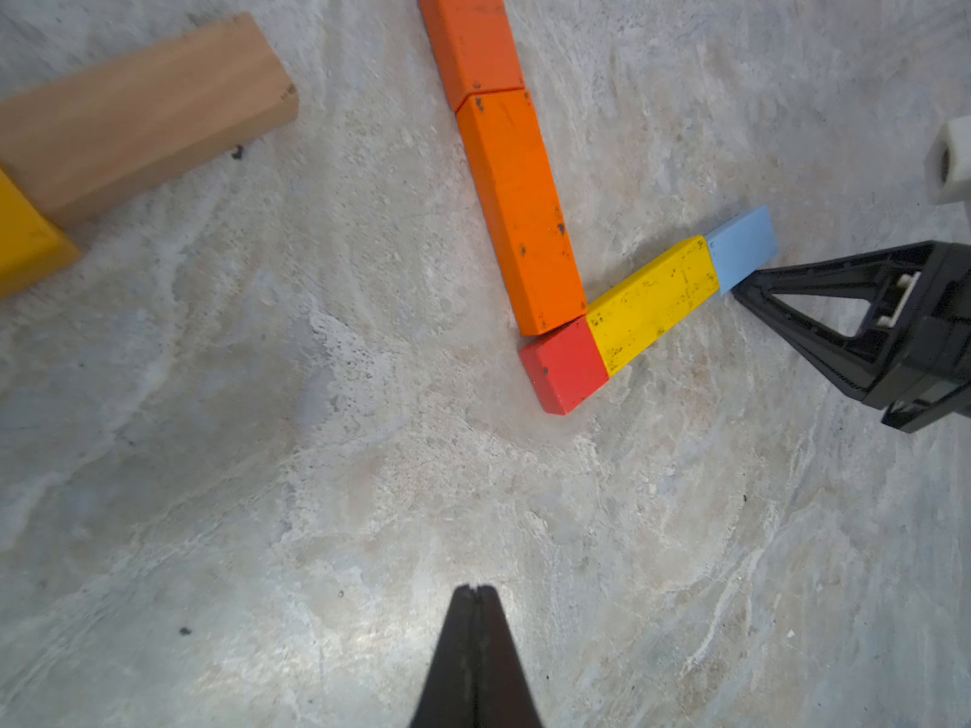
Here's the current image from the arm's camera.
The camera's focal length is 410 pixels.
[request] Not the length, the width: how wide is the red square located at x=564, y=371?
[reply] 3.2 centimetres
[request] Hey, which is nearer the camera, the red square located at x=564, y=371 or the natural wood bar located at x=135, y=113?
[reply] The natural wood bar
